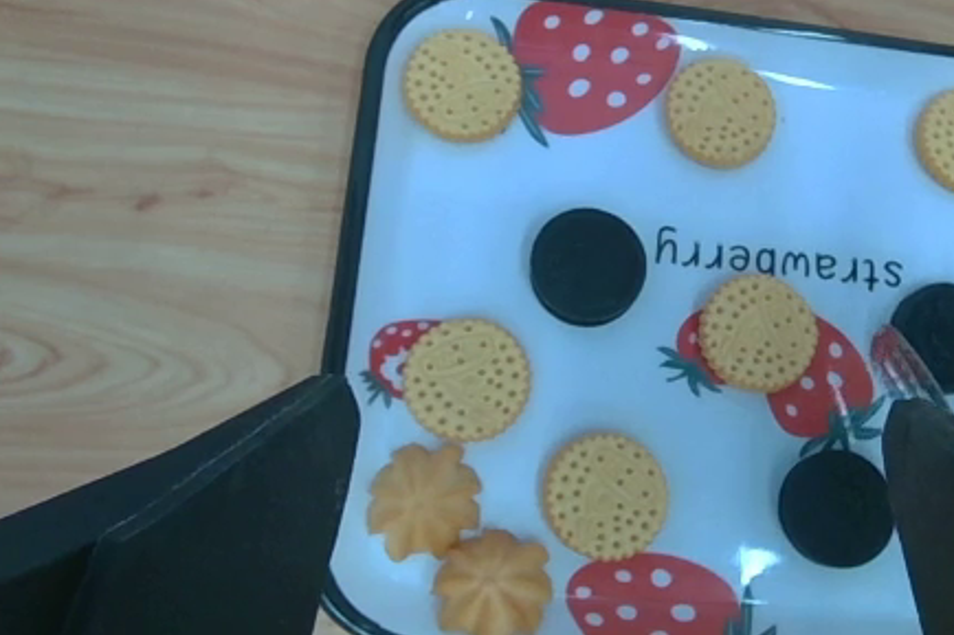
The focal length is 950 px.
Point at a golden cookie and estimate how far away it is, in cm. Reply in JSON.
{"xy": [603, 486], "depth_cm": 36.6}
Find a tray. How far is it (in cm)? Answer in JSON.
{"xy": [829, 216], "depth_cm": 40.7}
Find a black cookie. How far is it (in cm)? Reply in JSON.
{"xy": [590, 251], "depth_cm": 38.5}
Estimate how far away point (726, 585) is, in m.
0.368
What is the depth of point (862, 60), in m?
0.422
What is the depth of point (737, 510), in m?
0.375
